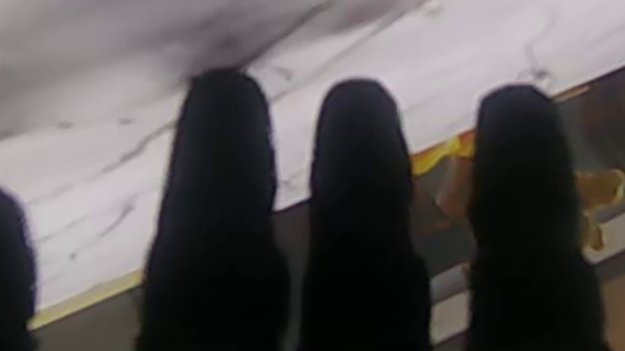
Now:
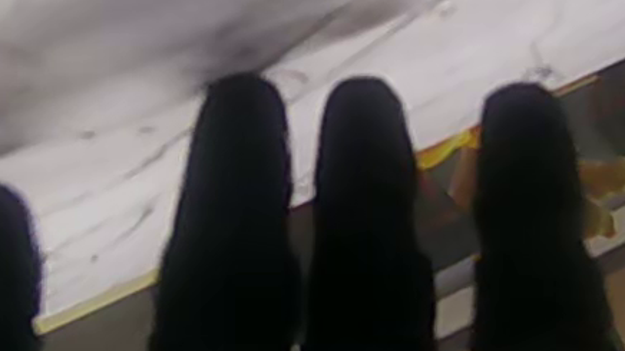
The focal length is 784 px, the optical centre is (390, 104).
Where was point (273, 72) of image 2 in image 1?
[256, 67]
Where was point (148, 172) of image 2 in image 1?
[128, 167]
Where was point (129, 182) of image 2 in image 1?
[109, 177]
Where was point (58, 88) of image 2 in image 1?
[34, 73]
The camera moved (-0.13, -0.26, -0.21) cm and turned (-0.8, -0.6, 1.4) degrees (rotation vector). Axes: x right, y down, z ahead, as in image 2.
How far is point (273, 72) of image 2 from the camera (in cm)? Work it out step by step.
In image 1: (256, 67)
Lens distortion: small
With the camera's turn undone = (256, 67) rotated by (0.8, 0.6, -1.4) degrees = (263, 59)
Parallax in y = 59 - 72 = -13 px
Pixels from centre = 59 - 104 = -45 px
Depth = (focal length × move down - pixels from centre × move ahead) / parallax = (784 × (-0.26) - (-45) × (-0.21)) / (-13) = (-203.84 - 9.45) / (-13) = -213.29 / (-13) = 16.4 cm
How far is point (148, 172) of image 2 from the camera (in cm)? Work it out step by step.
In image 1: (128, 167)
Lens distortion: small
With the camera's turn undone = (128, 167) rotated by (0.8, 0.6, -1.4) degrees = (139, 162)
Parallax in y = 162 - 172 = -10 px
Pixels from centre = 162 - 104 = 58 px
Depth = (focal length × move down - pixels from centre × move ahead) / parallax = (784 × (-0.26) - 58 × (-0.21)) / (-10) = (-203.84 - (-12.18)) / (-10) = -191.66 / (-10) = 19.2 cm
